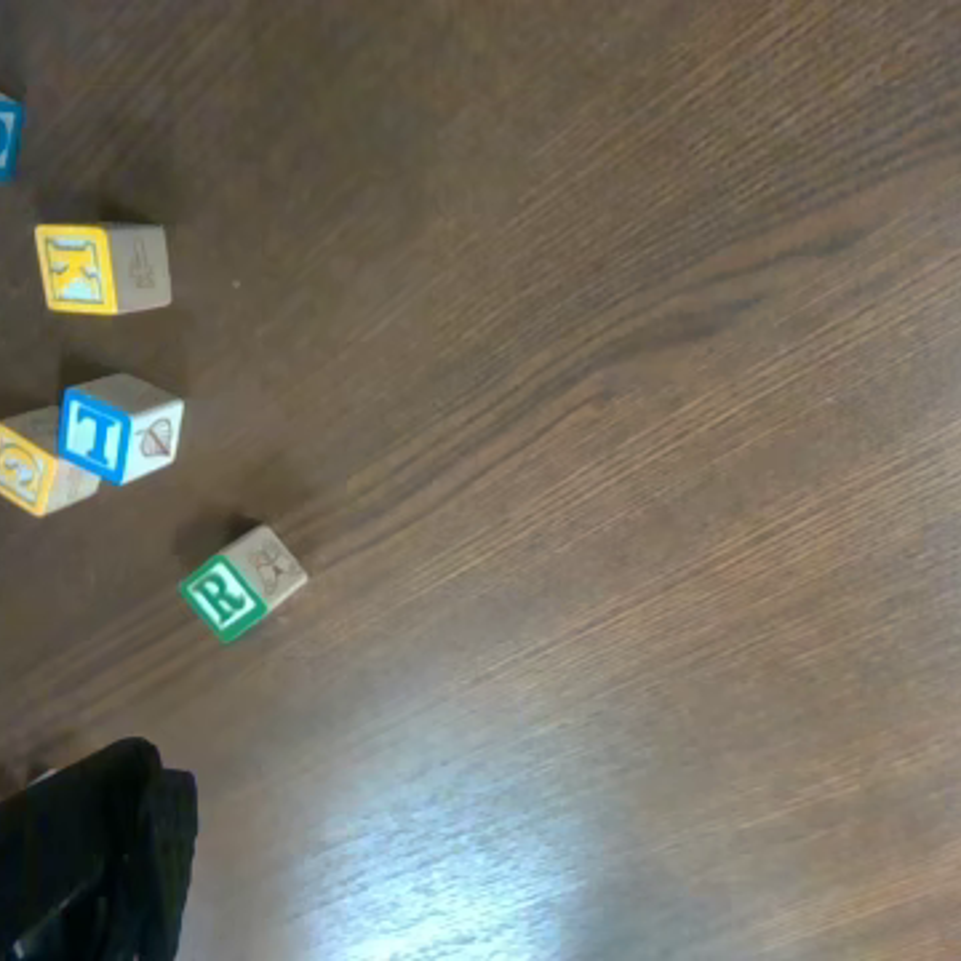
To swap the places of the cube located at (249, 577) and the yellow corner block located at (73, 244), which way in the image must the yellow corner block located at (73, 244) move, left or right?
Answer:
right
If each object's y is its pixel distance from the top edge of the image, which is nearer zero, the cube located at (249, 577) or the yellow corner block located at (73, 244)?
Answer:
the yellow corner block
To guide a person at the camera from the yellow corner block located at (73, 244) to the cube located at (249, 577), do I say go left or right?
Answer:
right
